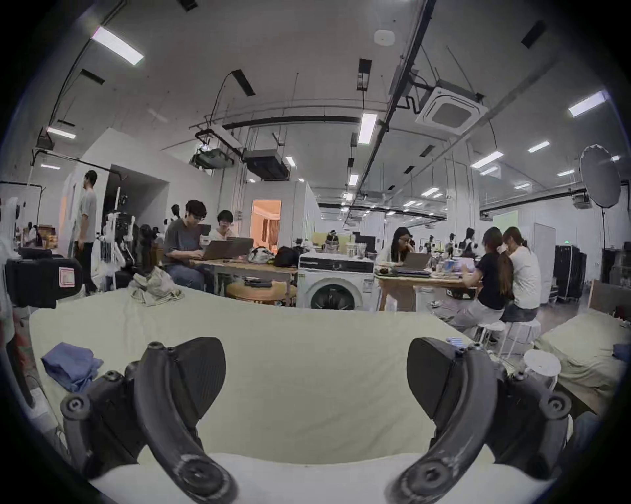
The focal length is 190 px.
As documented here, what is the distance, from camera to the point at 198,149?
4595 mm

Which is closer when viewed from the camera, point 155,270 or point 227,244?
point 155,270

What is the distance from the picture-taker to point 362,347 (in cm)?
63.8

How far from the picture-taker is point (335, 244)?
6.119 m

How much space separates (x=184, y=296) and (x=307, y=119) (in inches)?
162.00

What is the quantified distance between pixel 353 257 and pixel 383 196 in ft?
25.906

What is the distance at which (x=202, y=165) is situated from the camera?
16.877 ft

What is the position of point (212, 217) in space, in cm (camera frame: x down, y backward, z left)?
(-121.7, -576.4, 354.4)

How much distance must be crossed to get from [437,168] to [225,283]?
26.378ft

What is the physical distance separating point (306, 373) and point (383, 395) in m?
0.226

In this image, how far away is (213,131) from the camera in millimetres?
3543

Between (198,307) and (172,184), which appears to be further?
(172,184)

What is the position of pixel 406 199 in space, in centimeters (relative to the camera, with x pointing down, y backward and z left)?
(-252.5, -806.0, -437.2)

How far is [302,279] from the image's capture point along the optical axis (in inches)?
56.18

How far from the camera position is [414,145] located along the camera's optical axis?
6039 mm

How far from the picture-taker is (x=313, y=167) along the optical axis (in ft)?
26.496

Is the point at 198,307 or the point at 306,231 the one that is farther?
the point at 306,231

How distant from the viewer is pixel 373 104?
12.939ft

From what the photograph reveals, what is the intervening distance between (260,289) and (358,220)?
7.286m

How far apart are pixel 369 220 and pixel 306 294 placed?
7451 mm

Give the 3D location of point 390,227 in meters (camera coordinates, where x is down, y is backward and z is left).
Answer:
(-1.136, -8.096, -3.432)

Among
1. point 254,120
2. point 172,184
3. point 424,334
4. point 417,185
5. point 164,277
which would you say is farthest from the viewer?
point 417,185

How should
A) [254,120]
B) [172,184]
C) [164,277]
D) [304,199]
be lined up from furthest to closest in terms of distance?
[304,199] → [172,184] → [254,120] → [164,277]
